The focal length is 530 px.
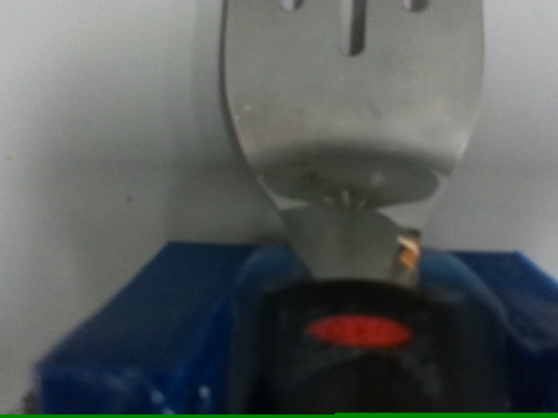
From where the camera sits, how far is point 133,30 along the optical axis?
0.100 metres

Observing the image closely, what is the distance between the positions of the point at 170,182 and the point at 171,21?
0.030 metres

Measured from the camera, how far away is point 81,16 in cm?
10.1

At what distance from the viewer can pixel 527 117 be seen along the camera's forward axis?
0.323 feet

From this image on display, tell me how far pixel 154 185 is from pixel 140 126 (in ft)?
0.038

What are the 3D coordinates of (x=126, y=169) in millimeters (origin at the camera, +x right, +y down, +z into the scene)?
(-31, -7, 103)

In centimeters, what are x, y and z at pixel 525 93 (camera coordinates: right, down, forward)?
(4.3, -2.1, 9.8)

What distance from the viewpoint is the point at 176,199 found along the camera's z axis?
103 millimetres

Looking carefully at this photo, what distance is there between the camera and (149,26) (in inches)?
3.93

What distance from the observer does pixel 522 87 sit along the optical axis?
9.8cm

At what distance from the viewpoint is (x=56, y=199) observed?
0.104 metres

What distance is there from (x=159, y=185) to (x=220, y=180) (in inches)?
0.47

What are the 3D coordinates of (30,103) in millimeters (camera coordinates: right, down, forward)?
(-48, -20, 101)

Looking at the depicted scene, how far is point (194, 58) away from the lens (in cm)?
10.1

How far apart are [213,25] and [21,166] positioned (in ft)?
0.149

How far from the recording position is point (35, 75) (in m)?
0.100
